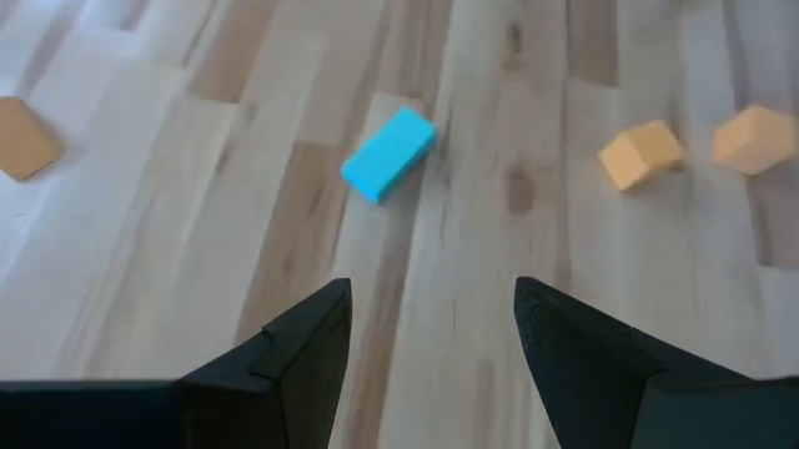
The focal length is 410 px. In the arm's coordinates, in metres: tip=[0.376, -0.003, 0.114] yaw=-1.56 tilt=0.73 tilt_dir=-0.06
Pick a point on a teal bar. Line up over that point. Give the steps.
Teal bar: at (388, 152)
Where the gripper would land: (409, 346)
Error right in the image ≈ -0.013 m
Error up in the image ≈ 0.112 m
Image right, in the arm's axes = (cos(yaw), sin(yaw)) = (cos(-1.56), sin(-1.56)) = (0.011, -1.000)
Image up, in the arm's axes = (-sin(yaw), cos(yaw)) = (1.000, 0.011)
Move = error right × image right + error up × image up = -0.013 × (0.011, -1.000) + 0.112 × (1.000, 0.011) = (0.112, 0.014) m
Goal = tip + move = (0.376, -0.003) + (0.112, 0.014) = (0.488, 0.011) m
Distance to move = √(0.112² + 0.014²) = 0.113 m
Lined up to begin with (within 0.02 m)? 0.113 ≥ 0.02, so no
